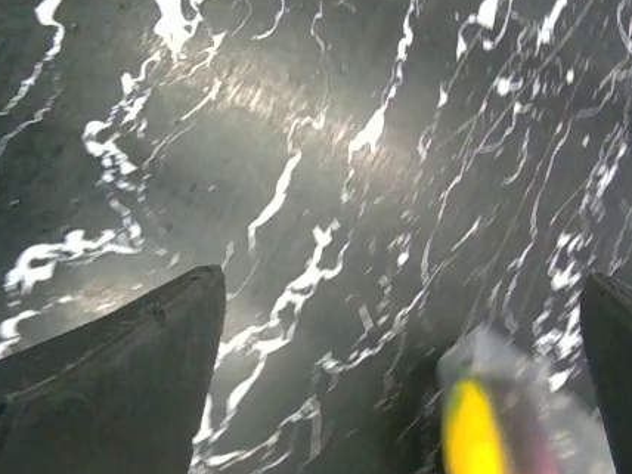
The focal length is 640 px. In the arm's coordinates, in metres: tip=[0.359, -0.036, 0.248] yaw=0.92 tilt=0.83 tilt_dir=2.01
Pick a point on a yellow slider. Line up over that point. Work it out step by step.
Yellow slider: at (474, 455)
Where the gripper would land: (214, 181)
Offset right in the picture ≈ 0.142 m
Offset up in the picture ≈ -0.175 m
Picture right, in the arm's axes = (cos(yaw), sin(yaw)) = (cos(0.92), sin(0.92)) = (0.606, 0.796)
Picture up, in the arm's axes = (-sin(yaw), cos(yaw)) = (-0.796, 0.606)
Move = offset right × picture right + offset up × picture up = 0.142 × (0.606, 0.796) + (-0.175) × (-0.796, 0.606) = (0.225, 0.007) m
Goal = tip + move = (0.359, -0.036) + (0.225, 0.007) = (0.584, -0.029) m
Length of the move = √(0.225² + 0.007²) = 0.225 m
Lined up before moving (within 0.02 m)? 0.225 ≥ 0.02, so no
